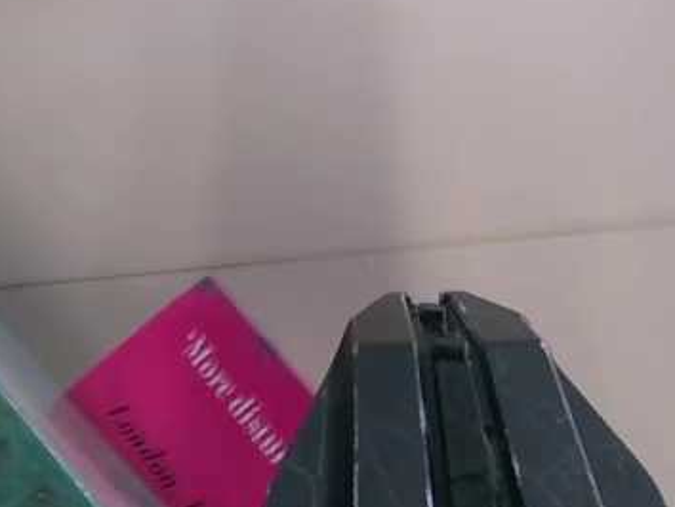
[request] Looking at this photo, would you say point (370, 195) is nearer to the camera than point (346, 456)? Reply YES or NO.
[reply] NO
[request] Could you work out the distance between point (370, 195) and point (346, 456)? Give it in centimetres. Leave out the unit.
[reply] 13.5
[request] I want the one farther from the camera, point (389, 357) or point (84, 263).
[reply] point (84, 263)
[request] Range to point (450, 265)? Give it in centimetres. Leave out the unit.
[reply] 18.6
